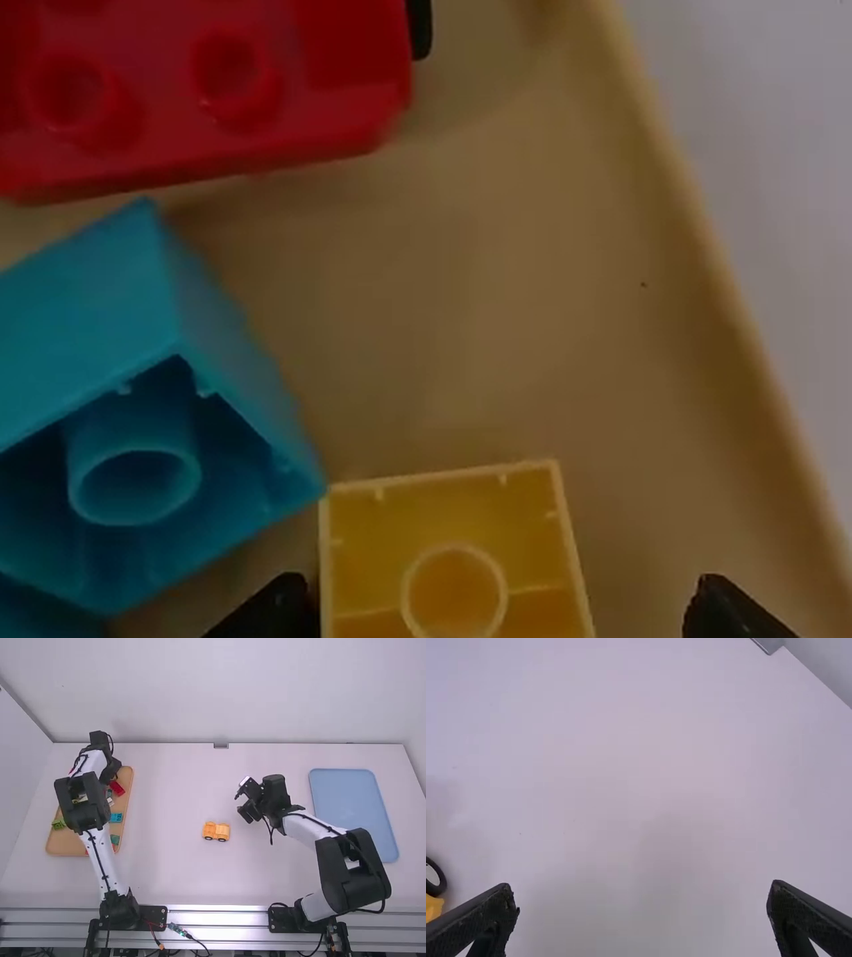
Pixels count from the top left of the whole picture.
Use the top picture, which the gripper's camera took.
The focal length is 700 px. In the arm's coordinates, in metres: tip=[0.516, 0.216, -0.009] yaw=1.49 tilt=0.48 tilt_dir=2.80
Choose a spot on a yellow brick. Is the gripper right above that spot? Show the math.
Yellow brick: pixel (457, 590)
Where the gripper would land: (498, 613)
Offset right in the image ≈ -0.005 m
Offset up in the image ≈ 0.006 m
Image right, in the arm's axes = (cos(yaw), sin(yaw)) = (cos(1.49), sin(1.49)) = (0.081, 0.997)
Image up, in the arm's axes = (-sin(yaw), cos(yaw)) = (-0.997, 0.081)
Move = offset right × image right + offset up × image up = -0.005 × (0.081, 0.997) + 0.006 × (-0.997, 0.081) = (-0.006, -0.004) m
New position = tip + move = (0.516, 0.216) + (-0.006, -0.004) = (0.510, 0.212) m
Length of the move = √((-0.006)² + (-0.004)²) = 0.007 m
Lined up (within 0.02 m)? 0.007 < 0.02, so yes
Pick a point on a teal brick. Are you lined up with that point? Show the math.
Teal brick: pixel (61, 344)
Where the gripper would land: (498, 613)
Offset right in the image ≈ -0.047 m
Offset up in the image ≈ 0.036 m
Image right, in the arm's axes = (cos(yaw), sin(yaw)) = (cos(1.49), sin(1.49)) = (0.081, 0.997)
Image up, in the arm's axes = (-sin(yaw), cos(yaw)) = (-0.997, 0.081)
Move = offset right × image right + offset up × image up = -0.047 × (0.081, 0.997) + 0.036 × (-0.997, 0.081) = (-0.040, -0.044) m
New position = tip + move = (0.516, 0.216) + (-0.040, -0.044) = (0.476, 0.172) m
Length of the move = √((-0.040)² + (-0.044)²) = 0.059 m
Lined up (within 0.02 m)? 0.059 ≥ 0.02, so no
